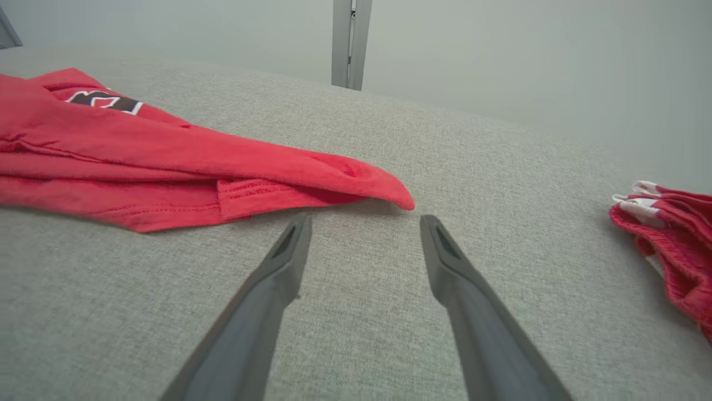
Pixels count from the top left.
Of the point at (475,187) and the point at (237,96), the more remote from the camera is the point at (237,96).
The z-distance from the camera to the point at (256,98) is 30.9 cm.
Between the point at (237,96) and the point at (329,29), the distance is 38.1 cm.
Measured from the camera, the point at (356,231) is 18.1 cm away.
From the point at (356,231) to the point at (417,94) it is 53.8 cm.
